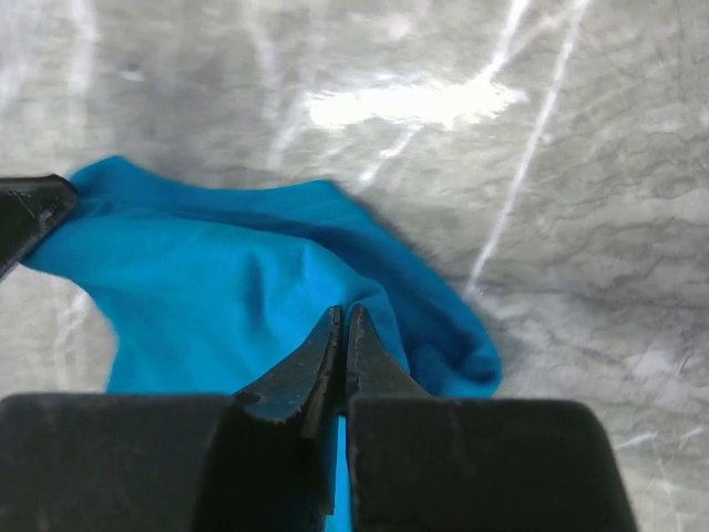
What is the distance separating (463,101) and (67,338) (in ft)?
1.20

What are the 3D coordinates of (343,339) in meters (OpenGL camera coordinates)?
(-0.005, -0.020, -0.116)

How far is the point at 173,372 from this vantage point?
0.26m

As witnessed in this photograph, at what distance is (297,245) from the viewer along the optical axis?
185 mm

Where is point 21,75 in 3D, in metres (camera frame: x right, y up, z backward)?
(-0.225, 0.124, -0.284)

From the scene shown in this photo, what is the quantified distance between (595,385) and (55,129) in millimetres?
341

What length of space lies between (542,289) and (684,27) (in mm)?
91

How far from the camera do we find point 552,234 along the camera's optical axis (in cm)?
15.8

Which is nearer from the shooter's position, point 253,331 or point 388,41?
point 388,41

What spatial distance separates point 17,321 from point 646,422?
0.48m

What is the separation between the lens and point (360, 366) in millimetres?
92

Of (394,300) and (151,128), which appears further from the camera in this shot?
(151,128)

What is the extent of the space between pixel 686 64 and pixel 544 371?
114 mm

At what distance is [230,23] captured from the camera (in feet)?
0.65

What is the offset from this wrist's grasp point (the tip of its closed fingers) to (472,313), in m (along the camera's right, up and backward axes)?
(0.050, -0.002, -0.027)

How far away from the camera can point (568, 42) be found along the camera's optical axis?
0.456 feet

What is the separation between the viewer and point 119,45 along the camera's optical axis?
0.23 metres

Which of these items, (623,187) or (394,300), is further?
(394,300)

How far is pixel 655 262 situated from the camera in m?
0.14

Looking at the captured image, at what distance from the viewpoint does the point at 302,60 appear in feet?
0.61

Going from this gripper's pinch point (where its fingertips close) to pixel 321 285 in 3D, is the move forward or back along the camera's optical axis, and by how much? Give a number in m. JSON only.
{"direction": "forward", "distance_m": 0.025}

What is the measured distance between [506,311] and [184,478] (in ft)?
0.52

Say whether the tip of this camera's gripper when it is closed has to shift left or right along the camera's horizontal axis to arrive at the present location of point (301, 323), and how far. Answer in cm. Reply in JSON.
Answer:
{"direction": "left", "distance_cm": 2.1}

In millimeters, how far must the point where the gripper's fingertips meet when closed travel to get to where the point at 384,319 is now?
28

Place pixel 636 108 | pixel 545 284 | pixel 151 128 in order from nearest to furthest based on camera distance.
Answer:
pixel 636 108 < pixel 545 284 < pixel 151 128

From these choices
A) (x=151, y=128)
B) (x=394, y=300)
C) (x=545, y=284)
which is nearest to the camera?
(x=545, y=284)

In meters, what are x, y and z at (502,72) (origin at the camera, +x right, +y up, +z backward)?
(0.048, 0.066, -0.151)
